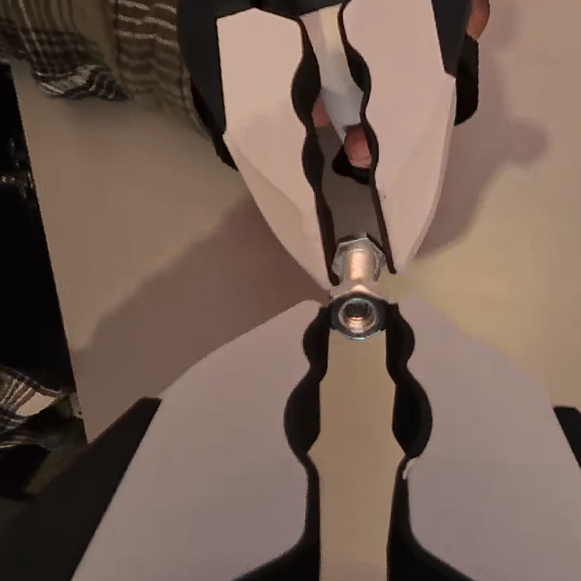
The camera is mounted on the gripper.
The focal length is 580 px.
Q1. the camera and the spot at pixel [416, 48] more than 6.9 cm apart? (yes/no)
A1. yes

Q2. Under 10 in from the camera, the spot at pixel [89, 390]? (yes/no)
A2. no

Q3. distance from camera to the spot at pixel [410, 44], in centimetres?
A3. 17.0 cm

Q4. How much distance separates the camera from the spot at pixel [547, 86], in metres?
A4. 0.317 m

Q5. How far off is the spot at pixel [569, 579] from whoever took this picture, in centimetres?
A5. 6.1 cm

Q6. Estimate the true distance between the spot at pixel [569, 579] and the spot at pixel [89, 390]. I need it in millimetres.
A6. 443 mm

